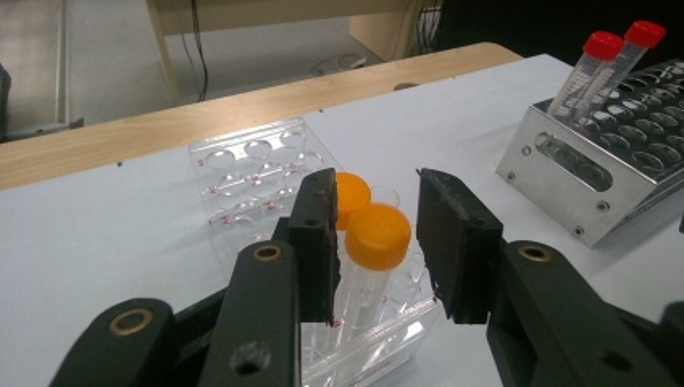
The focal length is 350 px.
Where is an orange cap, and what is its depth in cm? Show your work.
Pixel: (378, 229)
Endpoints: (370, 269), (386, 205)
Size in the image = √((386 − 370)² + (269 − 205)²) = 66 px
True size ≈ 2.0 cm
Depth = focal length × true size / size in the image = 350 × 2.0 / 66 = 10.6 cm
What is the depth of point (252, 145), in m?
0.223
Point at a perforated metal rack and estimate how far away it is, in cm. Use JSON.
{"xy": [597, 168], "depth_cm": 25.3}
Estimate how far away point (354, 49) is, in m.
2.158
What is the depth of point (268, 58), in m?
1.990
